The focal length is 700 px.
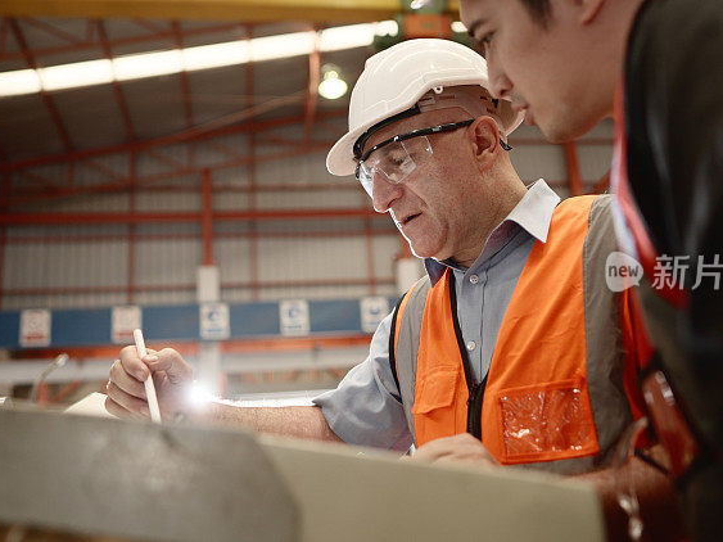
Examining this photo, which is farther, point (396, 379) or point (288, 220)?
point (288, 220)

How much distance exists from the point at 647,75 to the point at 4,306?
13501 millimetres

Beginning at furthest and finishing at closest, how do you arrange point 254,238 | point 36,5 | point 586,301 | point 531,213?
point 254,238 > point 36,5 > point 531,213 > point 586,301

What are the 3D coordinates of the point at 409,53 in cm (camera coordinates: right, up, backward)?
(14, 66, -212)

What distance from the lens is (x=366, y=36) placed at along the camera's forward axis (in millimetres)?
11696

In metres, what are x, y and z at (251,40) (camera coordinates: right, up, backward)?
(-1.74, 3.64, -11.13)

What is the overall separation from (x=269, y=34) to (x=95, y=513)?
11595mm

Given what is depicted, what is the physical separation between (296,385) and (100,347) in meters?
3.11

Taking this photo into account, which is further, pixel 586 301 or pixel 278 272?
pixel 278 272

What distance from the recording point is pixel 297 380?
1259 cm

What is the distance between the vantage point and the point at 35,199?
42.5ft

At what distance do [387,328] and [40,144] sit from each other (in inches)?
490

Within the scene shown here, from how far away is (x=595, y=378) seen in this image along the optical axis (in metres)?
1.39

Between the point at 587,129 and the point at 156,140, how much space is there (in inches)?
530

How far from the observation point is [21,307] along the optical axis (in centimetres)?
1252

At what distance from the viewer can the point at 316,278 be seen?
13107 millimetres

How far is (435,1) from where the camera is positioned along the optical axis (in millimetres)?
6538

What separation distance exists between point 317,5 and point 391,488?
712 cm

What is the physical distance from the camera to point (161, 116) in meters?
12.9

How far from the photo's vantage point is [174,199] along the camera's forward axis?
1338 cm

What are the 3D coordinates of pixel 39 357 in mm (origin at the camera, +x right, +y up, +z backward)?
(-5330, -1434, -11740)

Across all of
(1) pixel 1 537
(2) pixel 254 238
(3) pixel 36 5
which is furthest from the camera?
(2) pixel 254 238

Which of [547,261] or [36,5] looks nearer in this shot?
[547,261]
